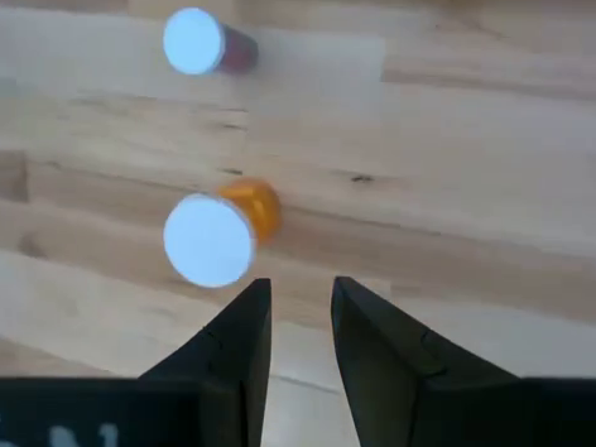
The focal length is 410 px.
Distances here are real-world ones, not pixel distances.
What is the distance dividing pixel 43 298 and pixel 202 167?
0.631 ft

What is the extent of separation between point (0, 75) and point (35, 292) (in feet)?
0.559

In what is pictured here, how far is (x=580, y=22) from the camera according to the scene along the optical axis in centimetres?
18.9

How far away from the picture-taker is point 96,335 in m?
0.318

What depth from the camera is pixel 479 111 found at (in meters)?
0.209

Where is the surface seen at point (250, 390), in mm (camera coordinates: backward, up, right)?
(-68, -28, -8)

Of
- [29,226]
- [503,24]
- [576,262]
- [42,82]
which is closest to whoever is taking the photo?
[503,24]

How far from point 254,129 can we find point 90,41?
0.120 meters

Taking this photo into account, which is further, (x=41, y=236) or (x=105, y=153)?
(x=41, y=236)

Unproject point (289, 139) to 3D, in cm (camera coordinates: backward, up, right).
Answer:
(-23.5, 4.8, -0.5)

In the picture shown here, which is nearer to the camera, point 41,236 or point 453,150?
point 453,150

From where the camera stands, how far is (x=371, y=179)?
9.11 inches

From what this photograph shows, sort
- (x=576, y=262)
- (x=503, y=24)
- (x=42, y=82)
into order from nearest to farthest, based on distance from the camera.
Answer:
1. (x=503, y=24)
2. (x=576, y=262)
3. (x=42, y=82)

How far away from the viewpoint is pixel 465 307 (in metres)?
0.242

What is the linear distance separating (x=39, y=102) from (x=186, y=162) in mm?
116

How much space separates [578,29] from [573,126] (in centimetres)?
4.2

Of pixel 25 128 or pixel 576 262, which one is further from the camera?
pixel 25 128

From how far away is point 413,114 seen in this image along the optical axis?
0.709 ft

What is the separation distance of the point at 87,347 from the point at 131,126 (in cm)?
19.2

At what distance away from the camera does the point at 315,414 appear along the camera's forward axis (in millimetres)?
290

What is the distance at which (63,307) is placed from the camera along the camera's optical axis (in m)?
0.318

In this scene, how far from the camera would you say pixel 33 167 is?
0.931ft

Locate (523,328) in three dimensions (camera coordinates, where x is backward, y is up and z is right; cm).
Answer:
(-23.7, -5.9, 12.5)
